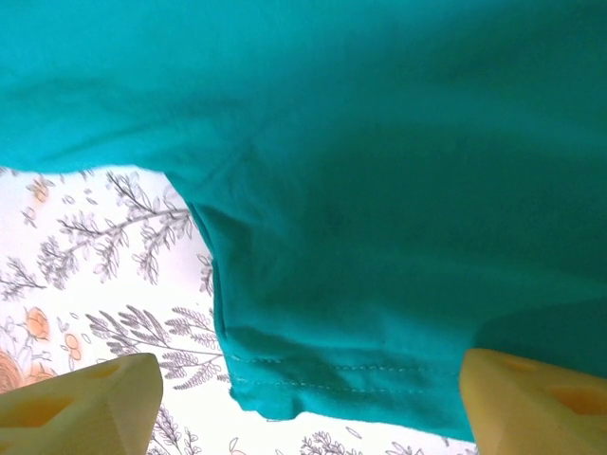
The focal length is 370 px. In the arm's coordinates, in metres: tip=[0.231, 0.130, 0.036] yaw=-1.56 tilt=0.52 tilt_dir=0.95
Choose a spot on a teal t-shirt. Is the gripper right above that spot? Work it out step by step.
Teal t-shirt: at (386, 165)
Where the gripper would land: (334, 341)
Gap right in the image ≈ 0.014 m
Gap up in the image ≈ 0.050 m
Image right, in the arm's axes = (cos(yaw), sin(yaw)) = (cos(-1.56), sin(-1.56)) = (0.011, -1.000)
Image up, in the arm's axes = (-sin(yaw), cos(yaw)) = (1.000, 0.011)
Move = gap right × image right + gap up × image up = 0.014 × (0.011, -1.000) + 0.050 × (1.000, 0.011) = (0.050, -0.013) m
Target = tip + move = (0.231, 0.130) + (0.050, -0.013) = (0.281, 0.117) m
Length of the move = √(0.050² + (-0.013)²) = 0.052 m
Lined up (within 0.02 m)? 0.052 ≥ 0.02, so no
